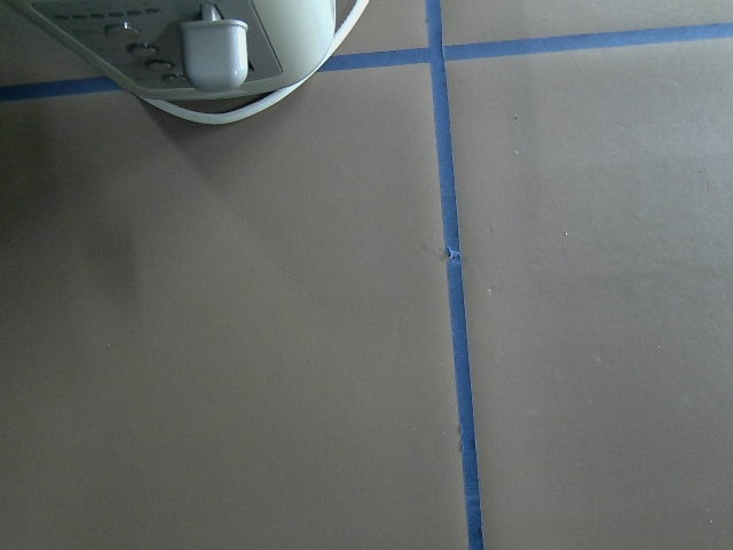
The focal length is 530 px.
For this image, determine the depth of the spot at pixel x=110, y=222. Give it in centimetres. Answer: 35.7 centimetres.
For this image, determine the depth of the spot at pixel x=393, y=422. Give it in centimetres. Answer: 36.1 centimetres.
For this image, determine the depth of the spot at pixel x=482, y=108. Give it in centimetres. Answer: 35.6 centimetres.
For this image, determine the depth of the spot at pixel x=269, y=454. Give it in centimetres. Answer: 36.1 centimetres.
